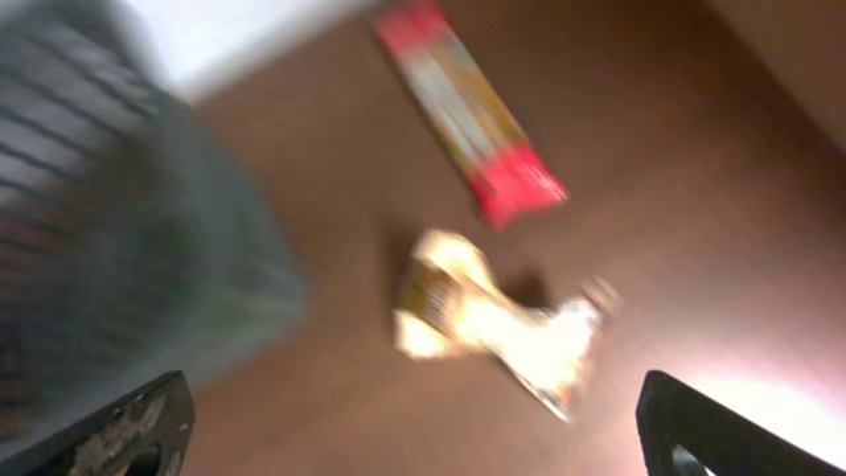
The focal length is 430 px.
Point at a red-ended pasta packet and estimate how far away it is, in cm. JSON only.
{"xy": [516, 187], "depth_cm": 48.8}
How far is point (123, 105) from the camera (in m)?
0.413
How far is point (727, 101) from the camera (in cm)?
51.3
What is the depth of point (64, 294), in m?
0.521
